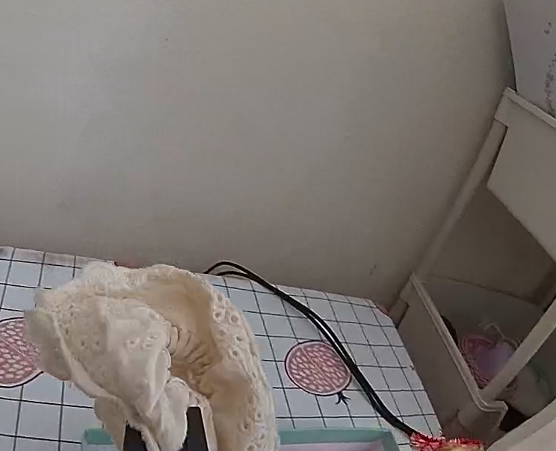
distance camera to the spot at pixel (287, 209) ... 52.5 centimeters
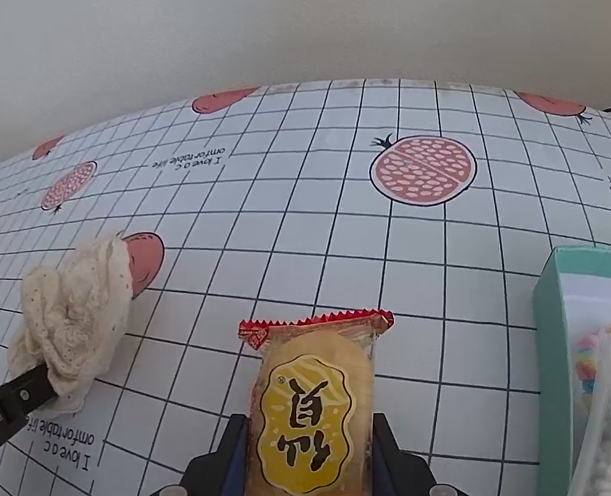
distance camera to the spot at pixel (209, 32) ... 36.7 centimeters
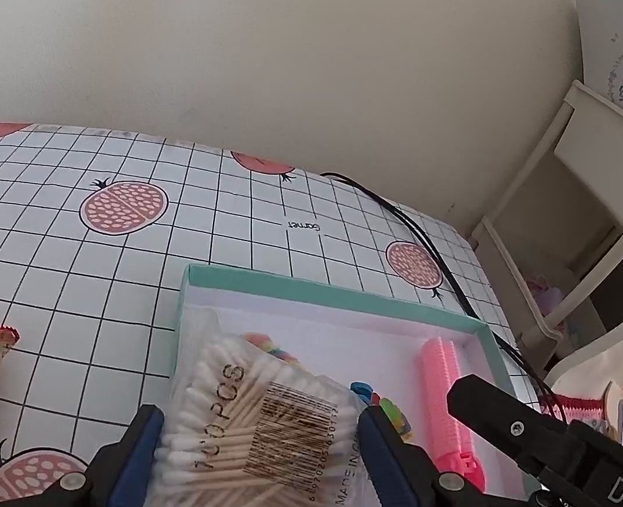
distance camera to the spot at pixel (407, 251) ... 34.7 centimeters
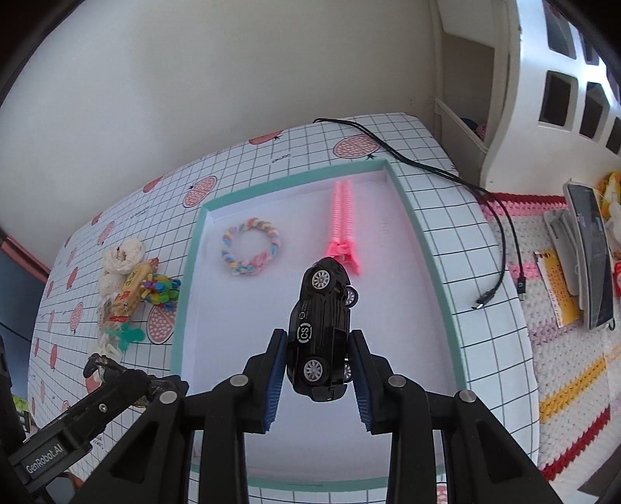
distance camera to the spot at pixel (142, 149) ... 42.2 centimeters
